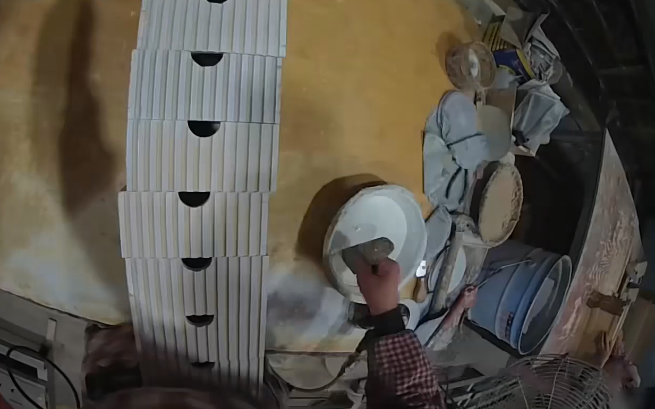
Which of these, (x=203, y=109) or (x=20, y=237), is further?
(x=20, y=237)

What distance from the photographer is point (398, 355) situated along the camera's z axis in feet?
1.352

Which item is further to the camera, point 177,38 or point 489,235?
point 489,235

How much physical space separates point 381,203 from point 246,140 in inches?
12.56

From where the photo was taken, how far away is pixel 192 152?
10.38 inches

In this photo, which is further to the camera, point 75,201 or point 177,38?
point 75,201

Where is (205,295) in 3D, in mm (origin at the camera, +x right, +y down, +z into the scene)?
(-116, 92, 295)

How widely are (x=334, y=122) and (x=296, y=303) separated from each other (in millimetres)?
313

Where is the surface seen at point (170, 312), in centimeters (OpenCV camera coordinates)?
(-15.0, 11.1, 28.4)

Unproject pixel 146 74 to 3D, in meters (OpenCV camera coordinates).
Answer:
(-0.151, -0.110, 0.232)

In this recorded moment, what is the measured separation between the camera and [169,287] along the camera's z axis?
279 millimetres

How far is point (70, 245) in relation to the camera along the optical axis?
37.4 centimetres

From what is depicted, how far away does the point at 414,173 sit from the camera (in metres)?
0.595

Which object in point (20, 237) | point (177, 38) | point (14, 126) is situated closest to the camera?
point (177, 38)

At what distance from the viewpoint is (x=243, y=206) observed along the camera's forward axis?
0.965 ft

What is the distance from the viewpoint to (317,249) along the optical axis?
0.548 metres

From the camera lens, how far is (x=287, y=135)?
487 millimetres

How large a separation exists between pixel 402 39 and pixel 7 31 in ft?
2.208

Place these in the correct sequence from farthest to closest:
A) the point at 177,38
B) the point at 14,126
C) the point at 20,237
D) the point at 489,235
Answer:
1. the point at 489,235
2. the point at 20,237
3. the point at 14,126
4. the point at 177,38

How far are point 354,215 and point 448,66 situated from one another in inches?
14.09

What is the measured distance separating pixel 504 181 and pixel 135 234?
706 mm

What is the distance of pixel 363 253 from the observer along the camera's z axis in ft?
1.596

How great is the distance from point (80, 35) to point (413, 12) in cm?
57.8
